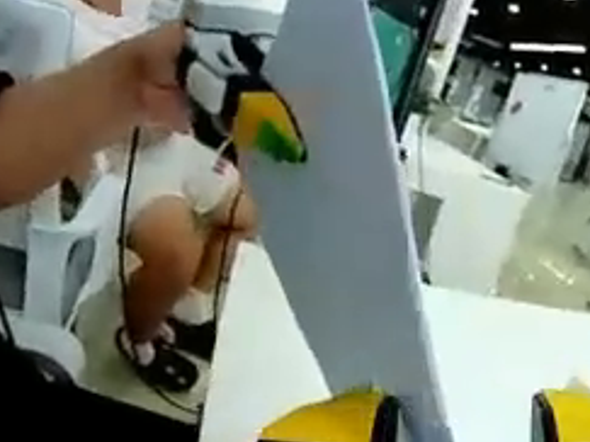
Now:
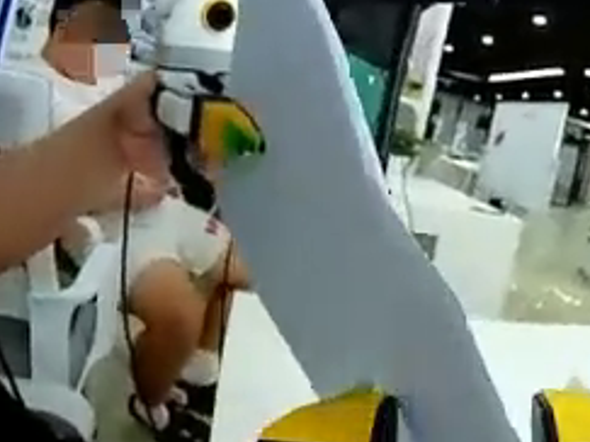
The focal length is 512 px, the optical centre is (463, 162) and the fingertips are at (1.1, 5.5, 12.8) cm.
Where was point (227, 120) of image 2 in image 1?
[265, 119]
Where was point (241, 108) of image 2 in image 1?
[282, 102]
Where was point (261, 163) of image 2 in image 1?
[299, 170]
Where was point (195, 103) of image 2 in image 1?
[230, 87]
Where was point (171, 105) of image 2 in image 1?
[202, 81]
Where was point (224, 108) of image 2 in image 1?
[263, 100]
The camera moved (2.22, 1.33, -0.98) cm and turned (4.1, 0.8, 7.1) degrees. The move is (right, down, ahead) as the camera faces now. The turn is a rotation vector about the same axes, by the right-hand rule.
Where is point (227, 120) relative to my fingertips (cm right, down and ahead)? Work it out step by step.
Same point in image 1: (265, 119)
Lens distortion: too large to triangulate
Estimated depth: about 26.0 cm
Right of the camera: about -13.0 cm
Down from the camera: about -2.3 cm
From the fingertips = (right, down, depth) - fingertips = (-13.0, -2.3, 26.0) - (1.1, 5.5, 12.8) = (-14.1, -7.8, 13.2) cm
Between the fingers? no
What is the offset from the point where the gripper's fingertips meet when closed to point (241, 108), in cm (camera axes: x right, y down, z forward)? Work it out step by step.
Same point in image 1: (282, 102)
Lens distortion: too large to triangulate
Estimated depth: about 27.2 cm
Right of the camera: about -12.7 cm
Down from the camera: about -3.1 cm
From the fingertips = (right, down, depth) - fingertips = (-12.7, -3.1, 27.2) - (1.1, 5.5, 12.8) = (-13.8, -8.6, 14.4) cm
Between the fingers? no
